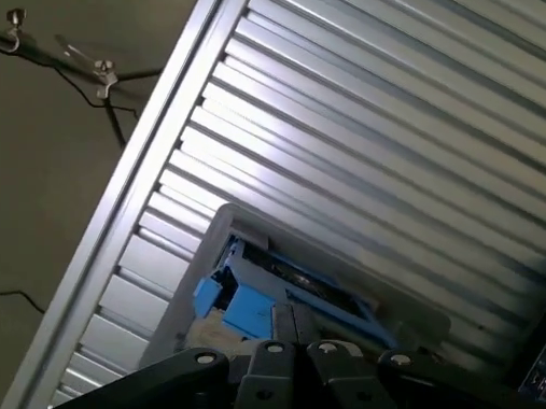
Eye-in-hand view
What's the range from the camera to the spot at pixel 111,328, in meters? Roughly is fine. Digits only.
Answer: 0.36
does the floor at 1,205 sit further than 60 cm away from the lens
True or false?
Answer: True
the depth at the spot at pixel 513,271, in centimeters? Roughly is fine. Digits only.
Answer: 36
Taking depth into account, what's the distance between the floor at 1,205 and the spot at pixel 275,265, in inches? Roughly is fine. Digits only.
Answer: 48
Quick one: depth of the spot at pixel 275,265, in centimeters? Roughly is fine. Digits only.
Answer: 29
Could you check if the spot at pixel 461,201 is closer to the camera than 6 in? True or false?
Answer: False
